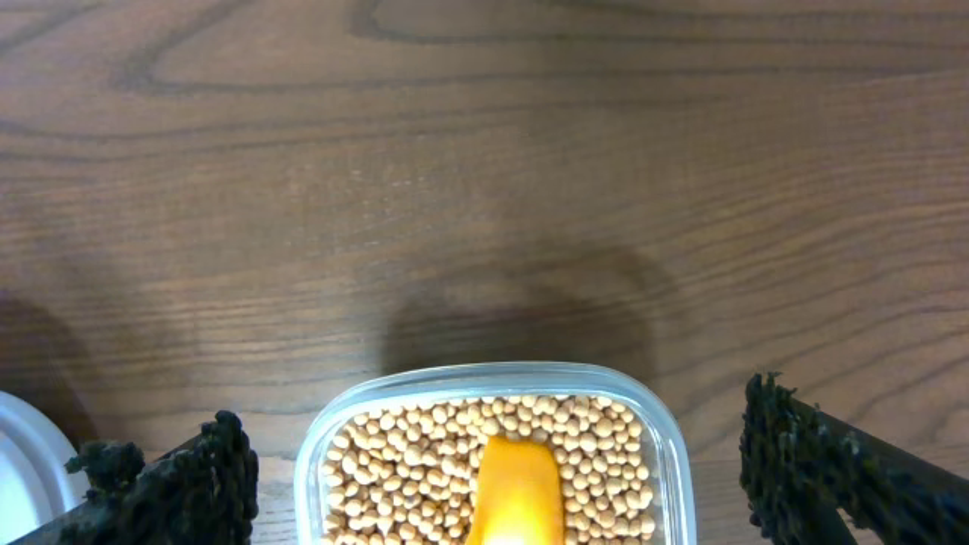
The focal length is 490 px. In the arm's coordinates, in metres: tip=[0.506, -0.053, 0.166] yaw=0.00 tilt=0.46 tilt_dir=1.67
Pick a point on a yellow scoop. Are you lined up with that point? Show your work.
Yellow scoop: pixel (520, 494)
Going straight down, the gripper lands at: (493, 362)
Error right in the picture ≈ 0.010 m
Error up in the picture ≈ -0.049 m
Picture right, in the arm's axes = (cos(yaw), sin(yaw)) = (cos(0.00), sin(0.00)) = (1.000, 0.000)
Picture up, in the arm's axes = (-sin(yaw), cos(yaw)) = (0.000, 1.000)
Move = error right * picture right + error up * picture up = 0.010 * (1.000, 0.000) + (-0.049) * (0.000, 1.000) = (0.010, -0.049) m
Goal = tip + move = (0.506, -0.053) + (0.010, -0.049) = (0.516, -0.102) m
Distance to move = sqrt(0.010^2 + (-0.049)^2) = 0.050 m
Lined up (within 0.02 m)? 0.050 >= 0.02, so no
